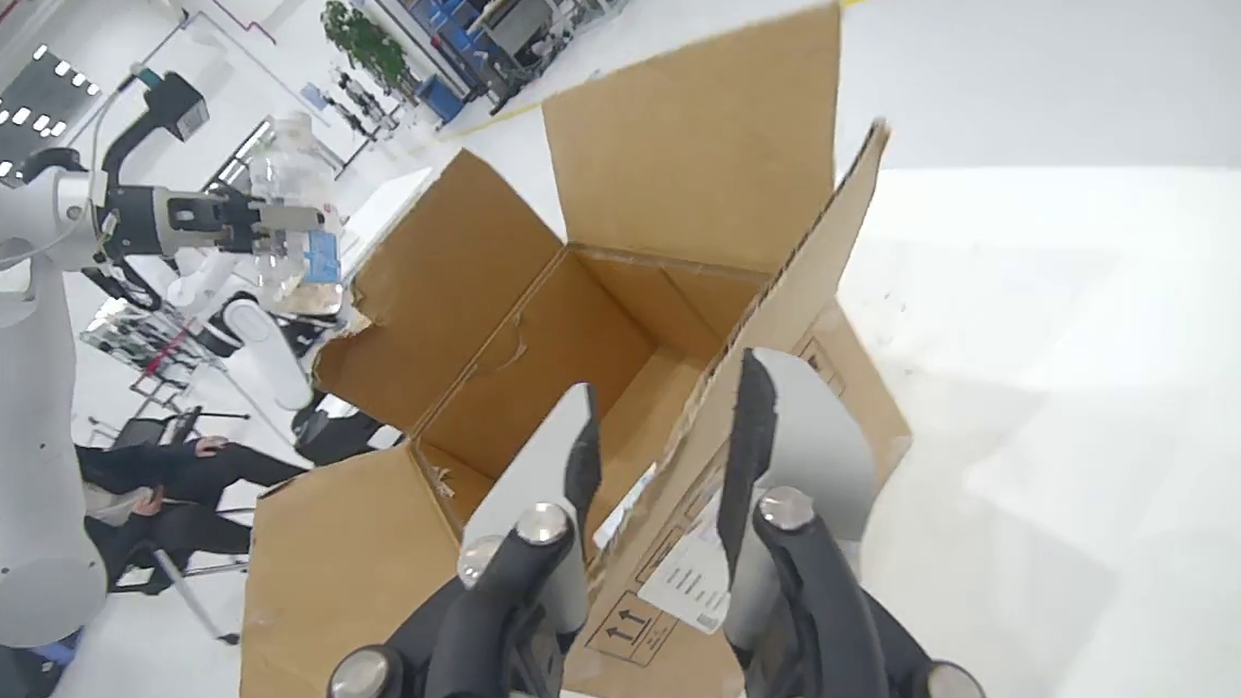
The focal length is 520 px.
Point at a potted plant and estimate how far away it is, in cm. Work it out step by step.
Pixel: (366, 44)
Endpoints: (324, 11), (416, 85)
Apparent span = sqrt((416 - 324)^2 + (85 - 11)^2) = 118 px
Physical span ≈ 114.4 cm
Depth = focal length * physical span / apparent span = 520 * 114.4 / 118 = 504.1 cm
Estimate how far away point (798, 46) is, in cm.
22.0
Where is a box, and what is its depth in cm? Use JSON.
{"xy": [710, 226], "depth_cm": 31.4}
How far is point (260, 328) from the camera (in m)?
2.026
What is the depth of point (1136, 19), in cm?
114.3
